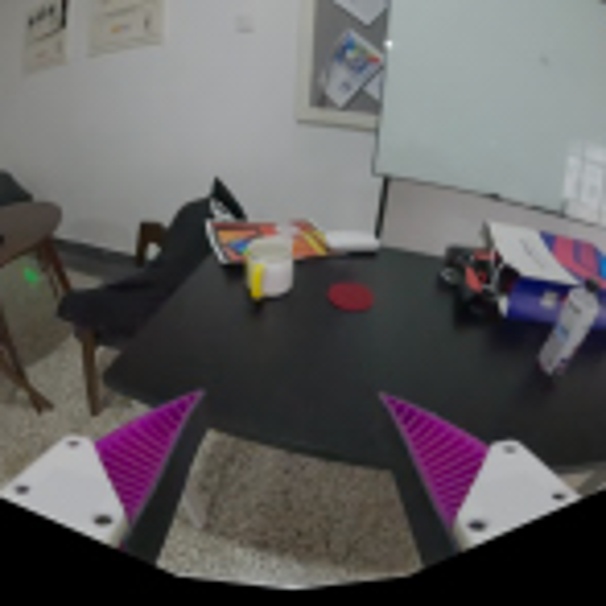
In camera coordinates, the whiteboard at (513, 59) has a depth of 0.78 meters.
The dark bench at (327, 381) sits 0.52 meters from the camera.
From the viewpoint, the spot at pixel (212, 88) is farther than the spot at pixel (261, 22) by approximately 0.22 meters.
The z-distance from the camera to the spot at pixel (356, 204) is 1.60 meters.
